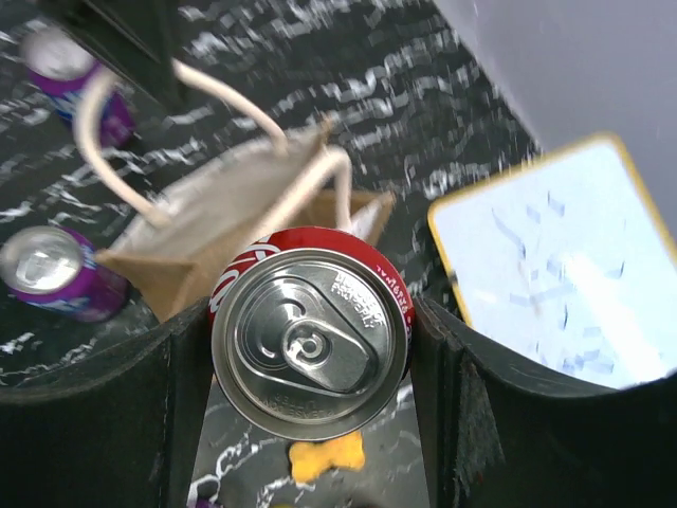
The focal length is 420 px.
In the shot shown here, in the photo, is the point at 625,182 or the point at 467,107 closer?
the point at 625,182

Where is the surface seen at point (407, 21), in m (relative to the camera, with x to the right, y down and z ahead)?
(0.101, -0.349, 0.611)

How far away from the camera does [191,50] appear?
1.728 feet

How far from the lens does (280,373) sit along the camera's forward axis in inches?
4.52

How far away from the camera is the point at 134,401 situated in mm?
78

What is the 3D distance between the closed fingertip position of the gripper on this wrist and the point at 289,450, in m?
0.323

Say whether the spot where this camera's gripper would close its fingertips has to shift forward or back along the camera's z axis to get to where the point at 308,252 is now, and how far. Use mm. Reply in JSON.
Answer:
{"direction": "back", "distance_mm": 35}

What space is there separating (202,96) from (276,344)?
0.480m

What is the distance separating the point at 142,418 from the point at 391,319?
0.217ft

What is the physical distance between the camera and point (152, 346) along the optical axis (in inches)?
3.73

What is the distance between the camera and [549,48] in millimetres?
531

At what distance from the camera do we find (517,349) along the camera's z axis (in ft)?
1.449

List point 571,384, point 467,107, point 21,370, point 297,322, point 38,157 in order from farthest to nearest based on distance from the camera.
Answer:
point 467,107 > point 38,157 > point 21,370 > point 297,322 > point 571,384

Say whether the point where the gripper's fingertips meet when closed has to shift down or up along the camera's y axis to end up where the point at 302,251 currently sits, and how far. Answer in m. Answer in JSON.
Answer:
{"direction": "up", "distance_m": 0.019}

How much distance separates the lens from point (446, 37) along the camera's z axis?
0.617 metres

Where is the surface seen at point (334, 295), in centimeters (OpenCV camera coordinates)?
(-0.1, 1.0, 11.5)

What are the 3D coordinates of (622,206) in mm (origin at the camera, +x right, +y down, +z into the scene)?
(287, -52, 418)

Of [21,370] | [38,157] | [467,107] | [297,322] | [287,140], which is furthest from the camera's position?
[467,107]

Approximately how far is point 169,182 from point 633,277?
1.640 feet

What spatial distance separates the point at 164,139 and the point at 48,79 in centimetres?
13.4

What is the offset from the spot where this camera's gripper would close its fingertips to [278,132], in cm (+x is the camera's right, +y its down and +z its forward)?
(-4.0, -11.5, 17.8)

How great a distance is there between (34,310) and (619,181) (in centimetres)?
60.3

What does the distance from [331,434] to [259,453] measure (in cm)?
33.7

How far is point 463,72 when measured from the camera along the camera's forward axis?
603 mm

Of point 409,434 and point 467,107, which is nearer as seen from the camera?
point 409,434

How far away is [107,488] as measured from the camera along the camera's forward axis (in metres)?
0.071
